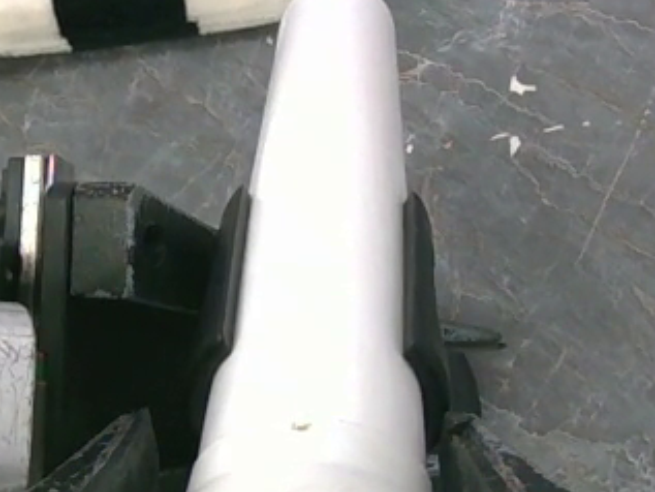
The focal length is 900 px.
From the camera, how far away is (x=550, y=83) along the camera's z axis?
0.375 m

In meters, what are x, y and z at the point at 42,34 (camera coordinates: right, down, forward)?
(-0.117, -0.086, 0.372)

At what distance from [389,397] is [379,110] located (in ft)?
0.259

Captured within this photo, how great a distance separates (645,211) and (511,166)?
5.6cm

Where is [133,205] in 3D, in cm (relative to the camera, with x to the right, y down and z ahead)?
(-3.5, -0.7, 16.1)

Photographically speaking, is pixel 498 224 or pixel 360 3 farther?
pixel 498 224

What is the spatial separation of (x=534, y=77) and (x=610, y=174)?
0.051 m

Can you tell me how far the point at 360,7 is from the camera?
224mm

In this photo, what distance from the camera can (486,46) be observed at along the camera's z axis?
1.248 ft

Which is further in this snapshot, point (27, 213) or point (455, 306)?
point (455, 306)

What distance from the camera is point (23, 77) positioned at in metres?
0.392

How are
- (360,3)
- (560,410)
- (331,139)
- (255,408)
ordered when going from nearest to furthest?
(255,408)
(331,139)
(360,3)
(560,410)

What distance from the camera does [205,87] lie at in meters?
0.385

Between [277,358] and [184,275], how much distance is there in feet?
0.141

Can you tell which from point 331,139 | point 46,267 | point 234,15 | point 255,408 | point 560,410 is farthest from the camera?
point 234,15

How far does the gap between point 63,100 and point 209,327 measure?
0.863 feet

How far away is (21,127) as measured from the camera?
38.7cm

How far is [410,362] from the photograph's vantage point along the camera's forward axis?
14.6 centimetres

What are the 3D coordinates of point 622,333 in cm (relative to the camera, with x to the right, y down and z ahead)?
(11.6, 3.5, 35.0)

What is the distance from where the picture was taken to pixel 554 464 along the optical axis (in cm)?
34.1

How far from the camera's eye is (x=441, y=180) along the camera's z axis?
1.210ft

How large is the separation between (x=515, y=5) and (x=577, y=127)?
0.058 m

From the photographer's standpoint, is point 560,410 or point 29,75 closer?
point 560,410
